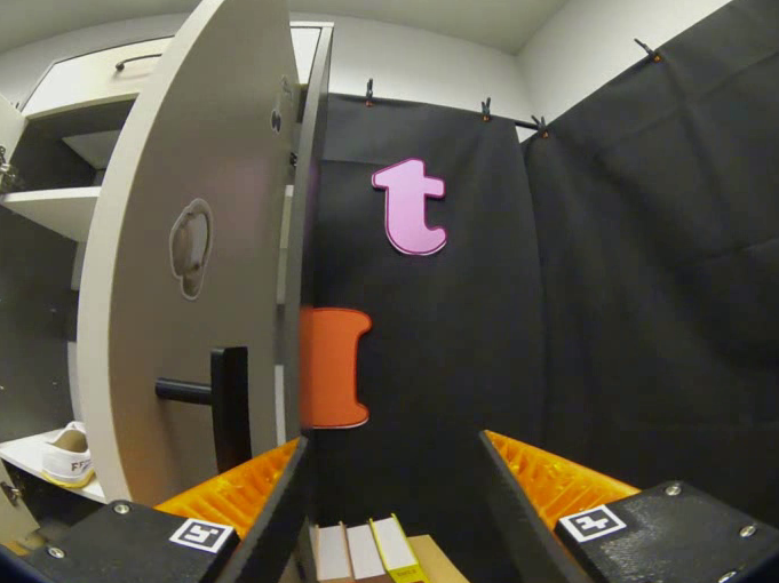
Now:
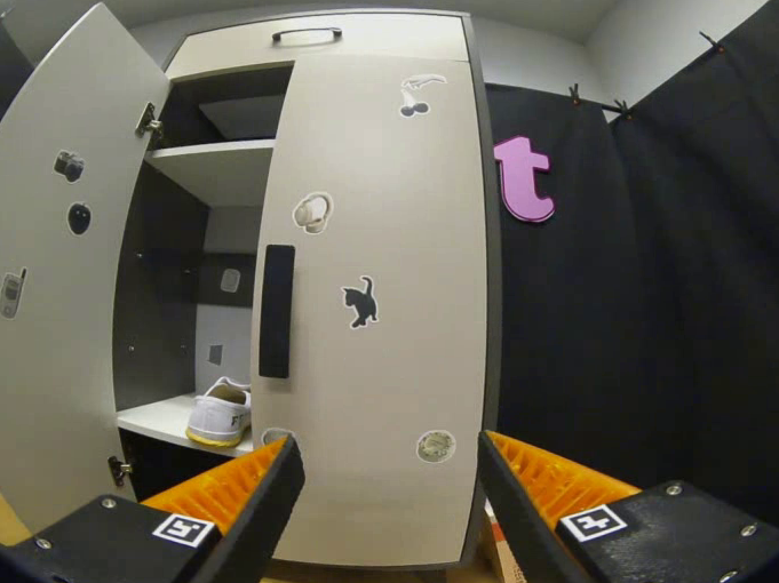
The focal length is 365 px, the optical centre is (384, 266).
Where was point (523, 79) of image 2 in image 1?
[432, 94]
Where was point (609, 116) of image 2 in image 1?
[523, 133]
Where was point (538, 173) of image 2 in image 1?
[429, 200]
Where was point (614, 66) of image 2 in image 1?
[542, 79]
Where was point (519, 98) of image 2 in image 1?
[420, 116]
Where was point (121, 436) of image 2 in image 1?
[5, 465]
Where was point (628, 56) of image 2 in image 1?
[557, 67]
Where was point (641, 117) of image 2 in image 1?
[559, 134]
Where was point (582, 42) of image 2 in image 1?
[514, 53]
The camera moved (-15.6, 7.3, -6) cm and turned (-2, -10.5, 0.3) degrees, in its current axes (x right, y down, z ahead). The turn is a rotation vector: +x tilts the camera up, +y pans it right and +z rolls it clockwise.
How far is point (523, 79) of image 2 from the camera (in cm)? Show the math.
In image 1: (432, 94)
Lens distortion: too large to triangulate
Depth by eye ≈ 156.1 cm
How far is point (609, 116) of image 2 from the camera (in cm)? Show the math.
In image 1: (523, 133)
Lens distortion: too large to triangulate
Depth by eye ≈ 102.7 cm
